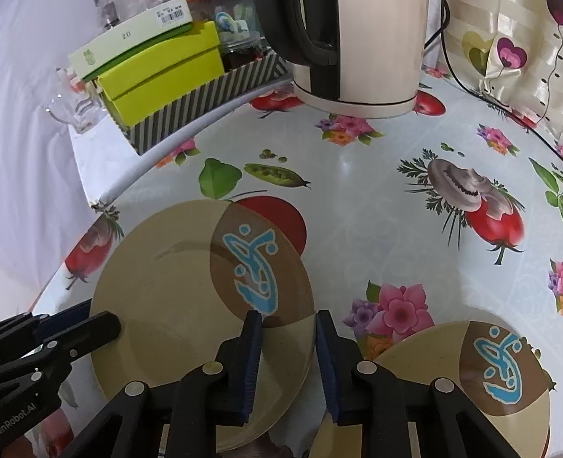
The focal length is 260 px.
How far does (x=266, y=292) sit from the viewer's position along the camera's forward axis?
0.127 meters

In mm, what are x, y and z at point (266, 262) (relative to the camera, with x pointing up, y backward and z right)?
(-17, -132, -8)

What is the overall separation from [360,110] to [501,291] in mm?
197

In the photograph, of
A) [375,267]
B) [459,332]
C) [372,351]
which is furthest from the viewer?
[375,267]

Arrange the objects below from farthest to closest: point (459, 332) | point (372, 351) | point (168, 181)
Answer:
point (168, 181) > point (372, 351) > point (459, 332)

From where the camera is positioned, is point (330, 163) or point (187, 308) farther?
point (330, 163)

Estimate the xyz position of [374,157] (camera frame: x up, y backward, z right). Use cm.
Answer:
(5.9, -19.6, 7.5)

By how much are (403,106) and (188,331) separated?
269 millimetres

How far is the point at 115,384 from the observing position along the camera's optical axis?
0.370 feet

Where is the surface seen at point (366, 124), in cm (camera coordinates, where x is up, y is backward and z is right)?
(10.0, -22.2, 7.9)

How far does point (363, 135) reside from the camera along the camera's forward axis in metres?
0.213

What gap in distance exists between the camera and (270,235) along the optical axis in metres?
0.136

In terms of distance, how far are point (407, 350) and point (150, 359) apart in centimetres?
14.3

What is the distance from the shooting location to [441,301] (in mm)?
128

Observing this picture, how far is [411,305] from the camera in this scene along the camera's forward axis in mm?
130

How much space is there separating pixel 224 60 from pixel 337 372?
13.89 inches

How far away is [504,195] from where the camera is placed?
16.2 cm

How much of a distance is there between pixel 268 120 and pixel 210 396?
0.782ft

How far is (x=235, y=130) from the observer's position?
0.240m

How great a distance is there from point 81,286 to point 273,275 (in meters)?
0.178

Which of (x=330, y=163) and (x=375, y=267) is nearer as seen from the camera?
(x=375, y=267)

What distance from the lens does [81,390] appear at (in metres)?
0.122

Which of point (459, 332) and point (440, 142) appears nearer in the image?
point (459, 332)
